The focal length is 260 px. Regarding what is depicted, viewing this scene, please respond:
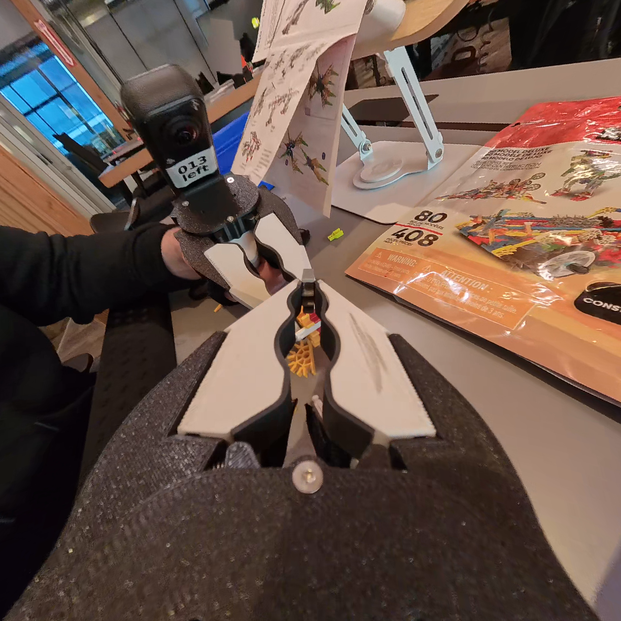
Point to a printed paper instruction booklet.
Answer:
(296, 111)

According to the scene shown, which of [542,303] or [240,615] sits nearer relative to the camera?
[240,615]

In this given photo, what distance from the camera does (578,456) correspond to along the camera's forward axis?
132mm

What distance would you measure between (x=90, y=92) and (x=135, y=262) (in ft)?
17.032

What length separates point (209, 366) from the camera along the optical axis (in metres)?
0.081

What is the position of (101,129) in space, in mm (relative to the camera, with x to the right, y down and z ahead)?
(-3573, -3092, 4451)

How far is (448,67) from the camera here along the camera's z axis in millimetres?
2004

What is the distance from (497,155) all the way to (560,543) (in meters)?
0.356

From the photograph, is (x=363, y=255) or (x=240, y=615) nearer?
(x=240, y=615)

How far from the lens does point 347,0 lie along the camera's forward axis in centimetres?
20.9

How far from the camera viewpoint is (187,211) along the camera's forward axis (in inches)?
8.47

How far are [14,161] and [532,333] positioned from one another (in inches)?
43.06

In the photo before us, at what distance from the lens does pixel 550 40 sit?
1.362 meters

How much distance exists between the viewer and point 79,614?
1.43 inches

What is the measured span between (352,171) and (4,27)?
642.9 centimetres

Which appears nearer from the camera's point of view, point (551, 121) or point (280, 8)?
point (551, 121)

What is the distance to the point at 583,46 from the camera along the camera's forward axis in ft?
4.184

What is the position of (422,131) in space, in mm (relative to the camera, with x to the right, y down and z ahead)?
(127, -202, 295)
